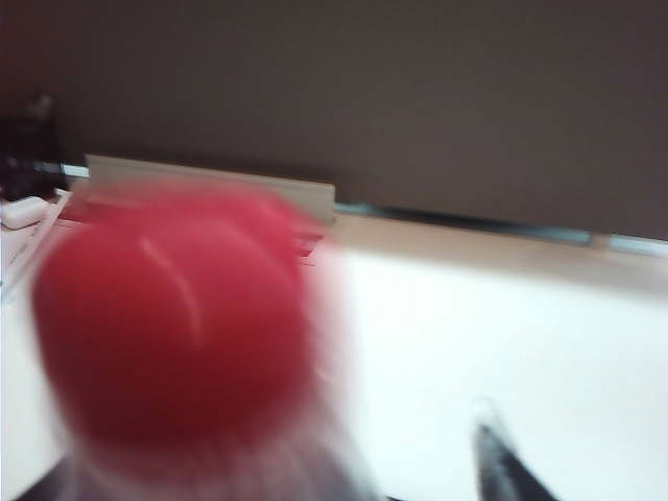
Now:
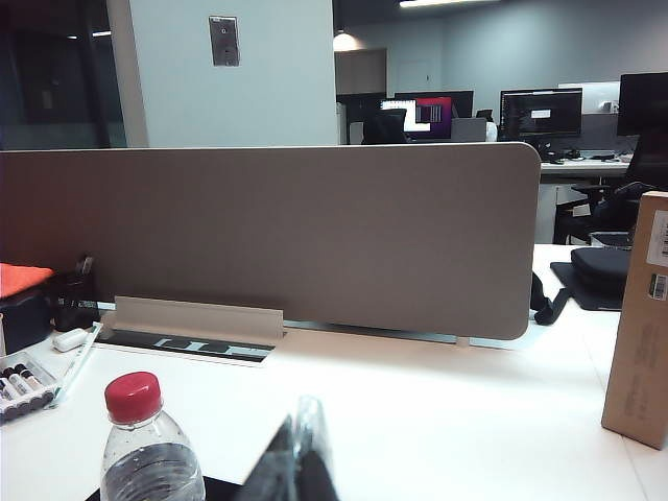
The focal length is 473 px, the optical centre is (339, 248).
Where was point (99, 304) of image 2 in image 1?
[66, 168]
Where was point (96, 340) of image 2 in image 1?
[62, 216]
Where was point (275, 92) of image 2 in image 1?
out of view
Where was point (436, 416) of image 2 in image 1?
[612, 355]
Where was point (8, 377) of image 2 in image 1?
out of view
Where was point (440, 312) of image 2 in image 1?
[577, 198]
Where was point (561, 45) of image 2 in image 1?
out of view
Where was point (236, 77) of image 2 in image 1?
out of view
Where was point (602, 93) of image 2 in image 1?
out of view
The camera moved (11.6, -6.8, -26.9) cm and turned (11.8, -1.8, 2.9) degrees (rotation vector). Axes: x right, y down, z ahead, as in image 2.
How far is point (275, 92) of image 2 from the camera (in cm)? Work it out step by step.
Same point in image 1: out of view, so can't triangulate
Estimated depth ~ 214.7 cm
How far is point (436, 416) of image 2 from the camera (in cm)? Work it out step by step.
Same point in image 1: (612, 355)
Lens distortion: small
With the camera's turn undone = (612, 355) rotated by (-11.8, 1.8, -2.9) degrees = (660, 451)
Shift in x = 660 - 436 = 224 px
Pixels from centre = 660 - 339 = 321 px
Depth = (focal length * move right - pixels from centre * move ahead) / shift = (473 * 11.6 - 321 * (-26.9)) / 224 = (5486.8 - (-8634.9)) / 224 = 14121.7 / 224 = 63.0 cm
